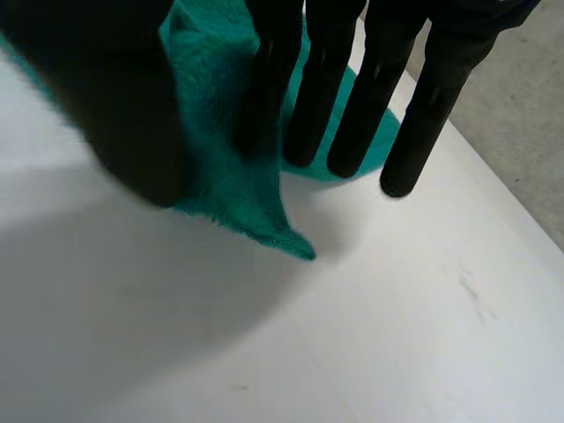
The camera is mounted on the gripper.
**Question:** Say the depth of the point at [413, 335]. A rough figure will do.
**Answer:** Approx. 181mm.

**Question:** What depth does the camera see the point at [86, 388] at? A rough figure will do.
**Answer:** Approx. 103mm.

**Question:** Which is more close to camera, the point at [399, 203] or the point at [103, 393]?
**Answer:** The point at [103, 393].

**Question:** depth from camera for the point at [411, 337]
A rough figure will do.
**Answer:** Approx. 179mm.

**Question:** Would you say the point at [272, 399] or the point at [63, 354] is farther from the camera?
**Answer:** The point at [272, 399].

